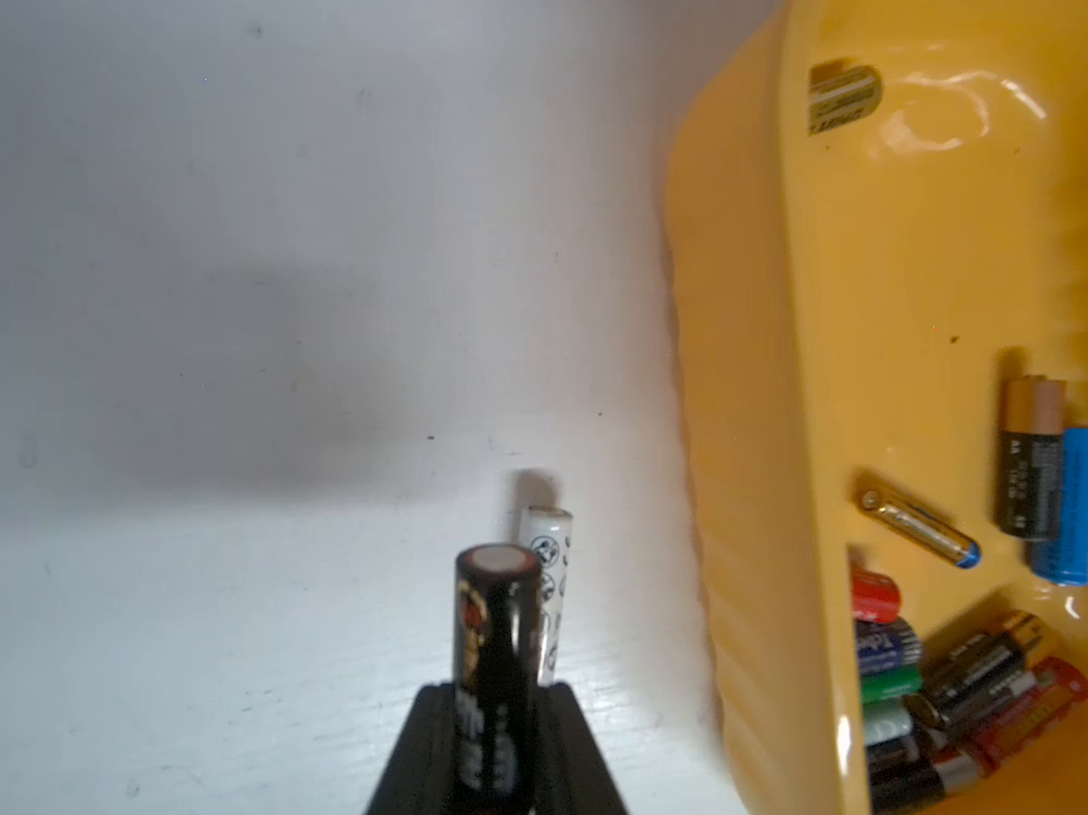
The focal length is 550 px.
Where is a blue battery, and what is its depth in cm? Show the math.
Pixel: (1069, 508)
Edges: (1059, 584), (1070, 427)
Apparent span = √((1070 - 1059)² + (584 - 427)²) = 157 px
Actual span ≈ 4.8 cm
Depth = focal length × actual span / apparent span = 550 × 4.8 / 157 = 16.8 cm
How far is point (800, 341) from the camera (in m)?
0.09
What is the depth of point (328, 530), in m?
0.14
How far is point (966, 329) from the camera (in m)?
0.18
